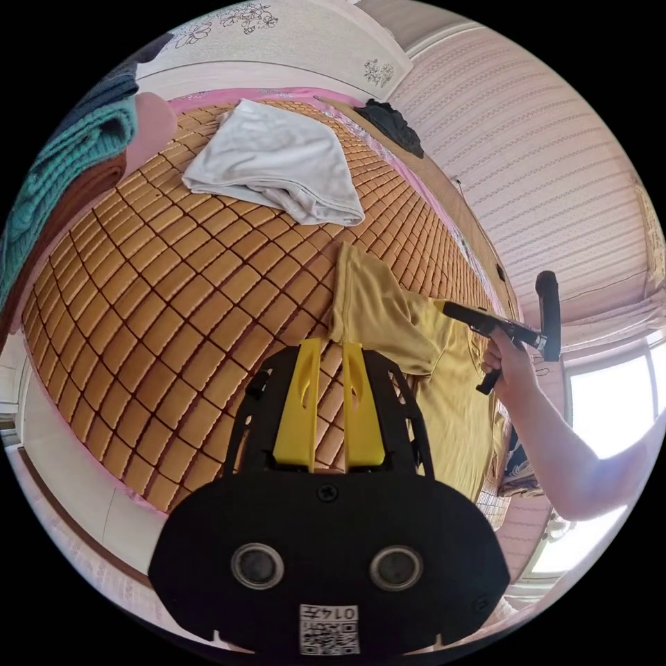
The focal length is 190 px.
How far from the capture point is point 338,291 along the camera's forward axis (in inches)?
10.33

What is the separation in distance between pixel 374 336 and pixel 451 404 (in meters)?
0.26

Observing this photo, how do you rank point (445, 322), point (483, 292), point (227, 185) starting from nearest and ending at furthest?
point (227, 185), point (445, 322), point (483, 292)

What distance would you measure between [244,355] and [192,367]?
0.06 m

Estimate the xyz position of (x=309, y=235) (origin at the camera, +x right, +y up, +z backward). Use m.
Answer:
(-0.041, 0.158, -0.268)

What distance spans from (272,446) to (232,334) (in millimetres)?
157

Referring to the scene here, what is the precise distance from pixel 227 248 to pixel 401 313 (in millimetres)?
281

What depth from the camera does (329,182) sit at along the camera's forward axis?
28.7 cm

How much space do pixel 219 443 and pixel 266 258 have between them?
0.22 meters

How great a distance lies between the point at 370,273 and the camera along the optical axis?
0.30 meters

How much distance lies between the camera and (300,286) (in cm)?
23.9

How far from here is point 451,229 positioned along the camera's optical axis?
0.69m

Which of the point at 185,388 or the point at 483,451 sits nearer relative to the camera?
the point at 185,388

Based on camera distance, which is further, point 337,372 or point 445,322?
point 445,322

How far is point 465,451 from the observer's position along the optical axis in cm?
39.1

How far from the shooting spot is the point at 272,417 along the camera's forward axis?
7.2 centimetres

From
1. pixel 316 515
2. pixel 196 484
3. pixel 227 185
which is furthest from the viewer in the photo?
pixel 227 185

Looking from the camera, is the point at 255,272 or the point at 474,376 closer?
the point at 255,272

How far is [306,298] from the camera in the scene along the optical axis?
0.24 metres

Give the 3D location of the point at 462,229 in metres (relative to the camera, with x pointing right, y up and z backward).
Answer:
(0.688, 0.601, -0.827)

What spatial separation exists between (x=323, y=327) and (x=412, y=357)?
166 millimetres

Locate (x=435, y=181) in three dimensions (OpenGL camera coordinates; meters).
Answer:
(0.610, 0.977, -0.863)

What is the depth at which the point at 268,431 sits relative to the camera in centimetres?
6.7
